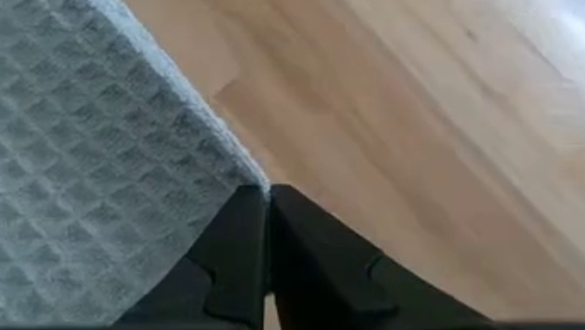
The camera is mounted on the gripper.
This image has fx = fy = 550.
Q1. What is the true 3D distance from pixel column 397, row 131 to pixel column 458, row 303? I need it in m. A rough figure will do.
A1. 0.09

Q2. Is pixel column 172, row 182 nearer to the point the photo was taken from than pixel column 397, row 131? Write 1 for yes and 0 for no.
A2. 1

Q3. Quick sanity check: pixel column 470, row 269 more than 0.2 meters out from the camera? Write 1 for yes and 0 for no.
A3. 0

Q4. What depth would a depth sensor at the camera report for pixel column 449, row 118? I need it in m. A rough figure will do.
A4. 0.15

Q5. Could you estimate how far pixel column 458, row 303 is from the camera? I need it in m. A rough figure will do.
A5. 0.07

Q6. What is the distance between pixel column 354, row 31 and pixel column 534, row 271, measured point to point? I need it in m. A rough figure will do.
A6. 0.08

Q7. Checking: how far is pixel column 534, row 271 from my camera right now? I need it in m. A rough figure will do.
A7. 0.15

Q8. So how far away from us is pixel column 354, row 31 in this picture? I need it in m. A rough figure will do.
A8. 0.15

